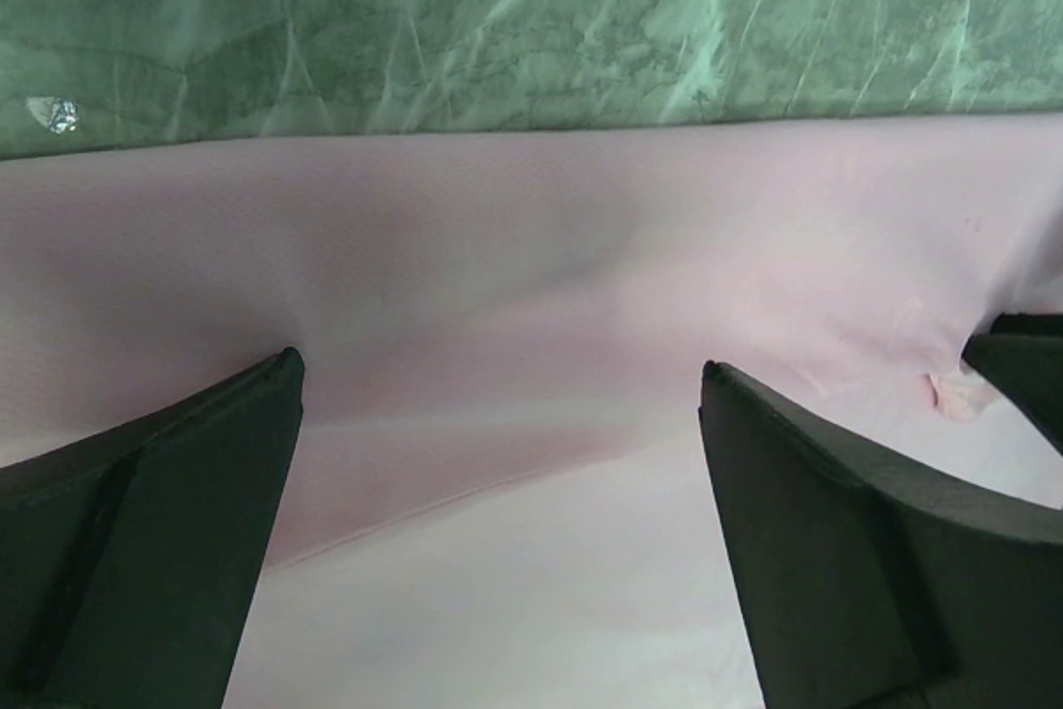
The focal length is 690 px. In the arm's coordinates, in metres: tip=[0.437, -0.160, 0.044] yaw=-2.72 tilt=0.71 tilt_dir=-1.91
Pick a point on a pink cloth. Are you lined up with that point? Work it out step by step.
Pink cloth: at (507, 305)
Spot straight below the gripper: (447, 325)
Error right in the picture ~ 0.017 m
Error up in the picture ~ 0.002 m
Picture right, in the arm's axes = (cos(yaw), sin(yaw)) = (cos(-2.72), sin(-2.72)) = (-0.912, -0.409)
Picture up, in the arm's axes = (-sin(yaw), cos(yaw)) = (0.409, -0.912)
Move = error right * picture right + error up * picture up = 0.017 * (-0.912, -0.409) + 0.002 * (0.409, -0.912) = (-0.015, -0.009) m
Goal = tip + move = (0.437, -0.160) + (-0.015, -0.009) = (0.422, -0.169) m
Distance to move = sqrt((-0.015)**2 + (-0.009)**2) = 0.017 m
Lined up (within 0.02 m)? 0.017 < 0.02, so yes
